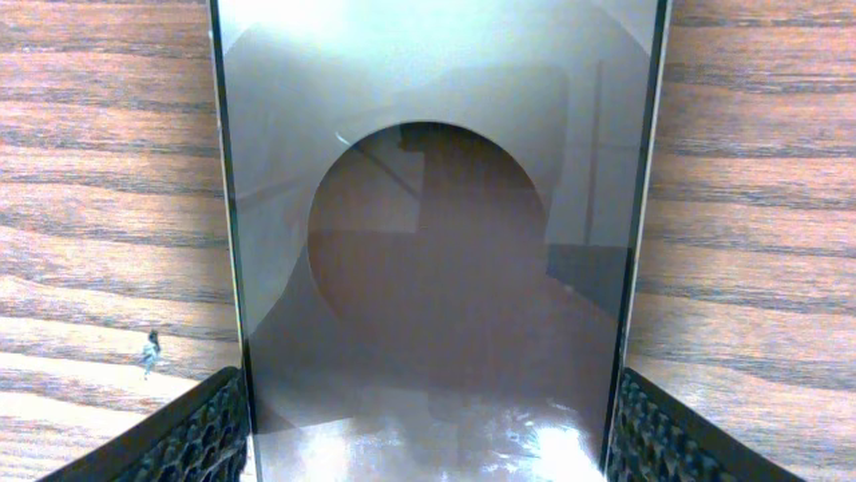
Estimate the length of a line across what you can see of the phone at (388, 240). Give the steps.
True size ≈ 8.2 cm
Edges: (230, 240), (638, 240)
Size in the image = 638 − 230 = 408 px
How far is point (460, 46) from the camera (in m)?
0.08
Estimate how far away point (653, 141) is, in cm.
8.2
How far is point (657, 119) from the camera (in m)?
0.08
